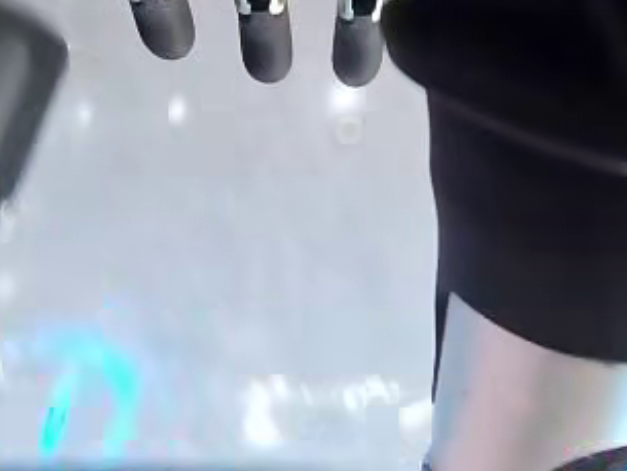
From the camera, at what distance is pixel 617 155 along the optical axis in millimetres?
50

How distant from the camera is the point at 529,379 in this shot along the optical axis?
68 mm

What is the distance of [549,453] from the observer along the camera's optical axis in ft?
0.248

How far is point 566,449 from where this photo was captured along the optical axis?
7.4cm

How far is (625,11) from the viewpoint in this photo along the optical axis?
0.046 meters

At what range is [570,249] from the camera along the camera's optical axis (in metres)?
0.060

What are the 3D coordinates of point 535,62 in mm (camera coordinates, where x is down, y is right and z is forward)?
(-15, 19, 50)

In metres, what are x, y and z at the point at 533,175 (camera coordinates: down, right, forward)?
(-0.006, 0.021, 0.057)

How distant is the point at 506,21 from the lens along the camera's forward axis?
5.2 cm

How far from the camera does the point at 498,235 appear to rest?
6.5 centimetres

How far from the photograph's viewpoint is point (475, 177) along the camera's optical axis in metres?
0.062
